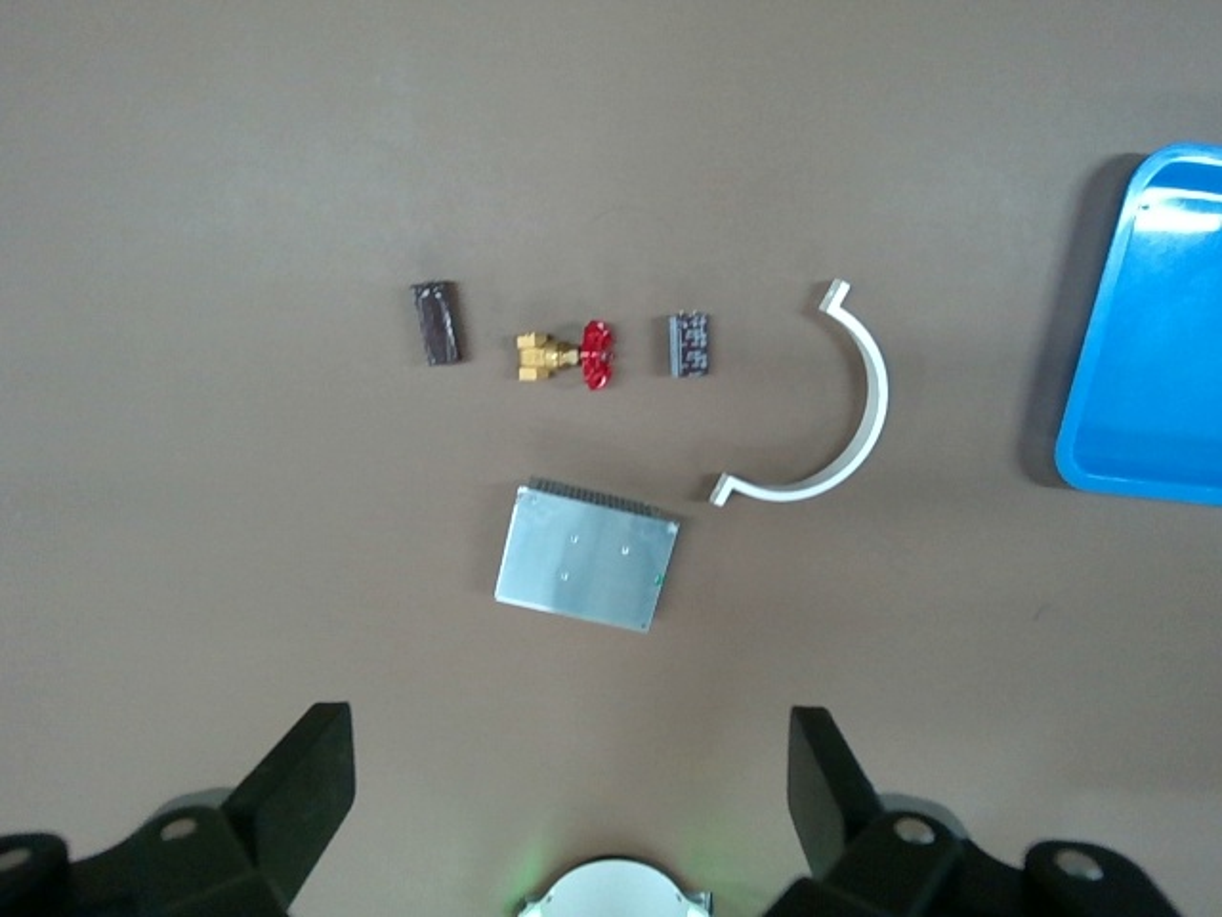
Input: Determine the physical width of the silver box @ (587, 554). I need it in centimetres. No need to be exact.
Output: ~13 centimetres
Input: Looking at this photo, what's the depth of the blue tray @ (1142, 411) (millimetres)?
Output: ~608 millimetres
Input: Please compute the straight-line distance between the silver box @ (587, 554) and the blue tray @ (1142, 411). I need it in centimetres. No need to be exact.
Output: ~47 centimetres
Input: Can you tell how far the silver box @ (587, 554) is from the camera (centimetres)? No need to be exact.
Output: ~59 centimetres
